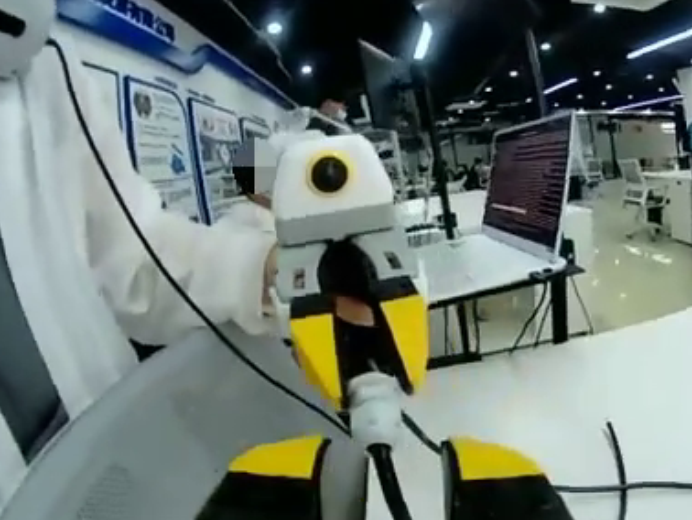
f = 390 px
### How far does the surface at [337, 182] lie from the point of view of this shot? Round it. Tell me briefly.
Looks like 0.23 m.

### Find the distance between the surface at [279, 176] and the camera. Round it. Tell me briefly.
0.24 m from the camera.

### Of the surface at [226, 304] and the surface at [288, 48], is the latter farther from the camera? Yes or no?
yes

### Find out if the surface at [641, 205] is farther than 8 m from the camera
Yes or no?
no

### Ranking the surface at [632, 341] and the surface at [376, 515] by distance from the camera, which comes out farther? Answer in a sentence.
It's the surface at [632, 341].

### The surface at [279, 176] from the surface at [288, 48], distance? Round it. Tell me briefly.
Somewhere around 4.79 m.

